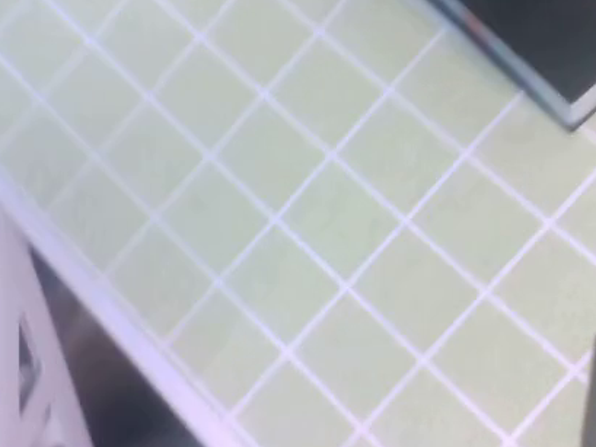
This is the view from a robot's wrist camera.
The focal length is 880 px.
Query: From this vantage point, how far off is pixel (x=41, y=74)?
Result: 49.1 cm
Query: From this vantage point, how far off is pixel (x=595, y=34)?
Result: 35.8 cm
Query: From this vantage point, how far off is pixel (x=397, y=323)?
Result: 39.5 cm
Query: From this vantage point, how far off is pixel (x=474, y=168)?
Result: 39.8 cm
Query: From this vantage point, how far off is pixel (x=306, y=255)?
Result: 42.2 cm
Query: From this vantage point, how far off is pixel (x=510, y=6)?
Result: 37.0 cm
